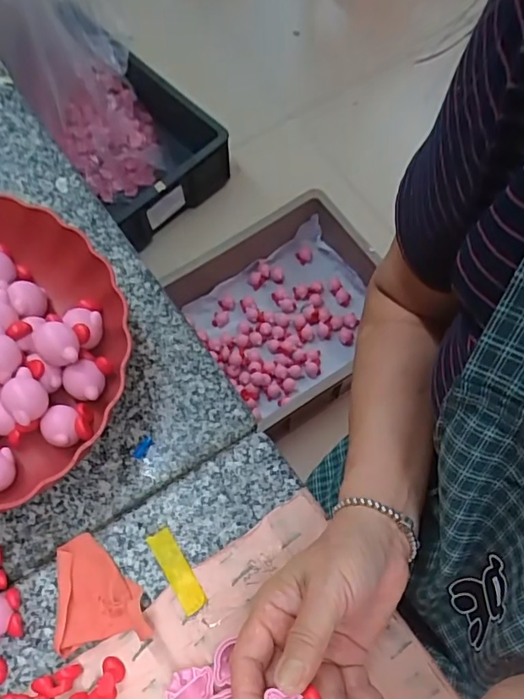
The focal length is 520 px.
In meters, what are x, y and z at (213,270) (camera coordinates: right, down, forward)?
(-0.112, -0.142, 1.319)

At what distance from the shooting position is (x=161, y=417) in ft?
1.307

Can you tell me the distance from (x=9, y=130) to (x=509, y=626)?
0.570m

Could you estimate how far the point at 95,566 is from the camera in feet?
1.064

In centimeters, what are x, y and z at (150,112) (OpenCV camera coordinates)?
(-30.0, -56.3, 167.0)

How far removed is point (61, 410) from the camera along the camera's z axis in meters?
0.372

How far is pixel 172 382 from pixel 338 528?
18.4cm

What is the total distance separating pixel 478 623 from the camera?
290mm

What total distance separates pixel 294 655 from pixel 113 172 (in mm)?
1493

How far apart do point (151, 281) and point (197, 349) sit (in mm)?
73

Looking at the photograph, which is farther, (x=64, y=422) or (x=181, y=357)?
(x=181, y=357)

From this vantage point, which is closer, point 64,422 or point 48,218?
point 64,422

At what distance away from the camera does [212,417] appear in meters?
0.399

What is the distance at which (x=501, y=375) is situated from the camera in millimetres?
253

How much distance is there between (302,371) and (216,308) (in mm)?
269

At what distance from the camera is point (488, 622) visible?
0.275m

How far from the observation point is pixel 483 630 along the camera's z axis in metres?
0.278

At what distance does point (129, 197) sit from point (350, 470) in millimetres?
1367

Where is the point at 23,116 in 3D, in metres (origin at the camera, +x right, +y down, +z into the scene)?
(-0.214, -0.185, 0.558)

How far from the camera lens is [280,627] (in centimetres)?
26.9
